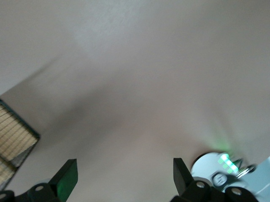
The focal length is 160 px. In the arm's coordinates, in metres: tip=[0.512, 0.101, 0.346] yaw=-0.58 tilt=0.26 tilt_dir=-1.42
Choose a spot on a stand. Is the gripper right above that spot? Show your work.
Stand: pixel (13, 141)
Where the gripper would land: (110, 87)
Gap right in the picture: about -0.263 m
Gap up in the picture: about -0.117 m
Picture right, in the arm's axes = (cos(yaw), sin(yaw)) = (cos(-0.58), sin(-0.58)) = (0.836, -0.548)
Picture up, in the arm's axes = (-sin(yaw), cos(yaw)) = (0.548, 0.836)
Move = gap right * picture right + gap up * picture up = -0.263 * (0.836, -0.548) + (-0.117) * (0.548, 0.836) = (-0.284, 0.046) m
Target = tip + move = (0.512, 0.101) + (-0.284, 0.046) = (0.228, 0.147) m
Length of the move = sqrt((-0.284)^2 + 0.046^2) = 0.288 m
Lined up (within 0.02 m)? 0.288 >= 0.02, so no
